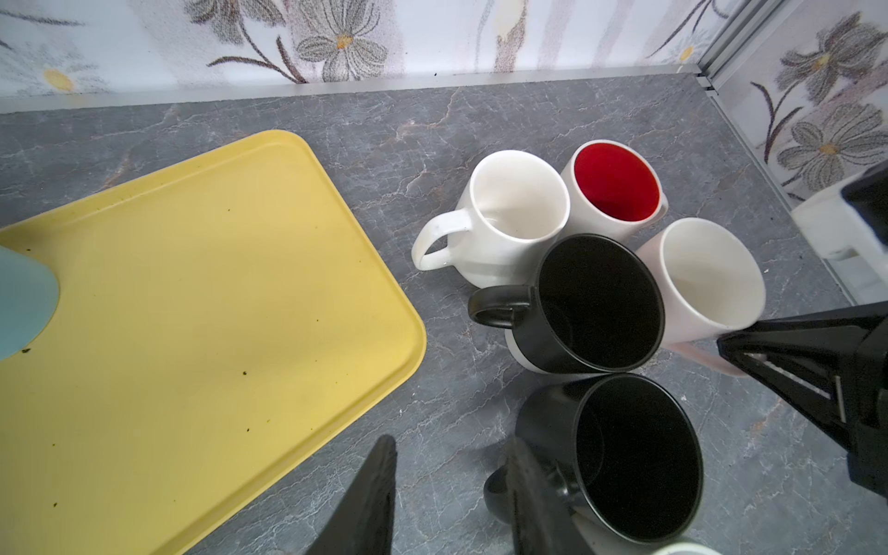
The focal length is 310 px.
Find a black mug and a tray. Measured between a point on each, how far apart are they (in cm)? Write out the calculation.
Black mug: pixel (584, 320), depth ~ 27.4 cm
Tray: pixel (232, 330), depth ~ 24.9 cm
Difference in the image plane ~ 29.3 cm
Depth difference = 27.4 - 24.9 = 2.5 cm
Total distance = sqrt(difference in the image plane**2 + depth difference**2) = sqrt(29.3**2 + 2.5**2) = 29.4 cm
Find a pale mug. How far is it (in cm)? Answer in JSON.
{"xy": [485, 228], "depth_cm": 22.4}
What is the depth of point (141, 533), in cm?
19.7
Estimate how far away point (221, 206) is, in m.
0.284
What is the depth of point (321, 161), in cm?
32.3
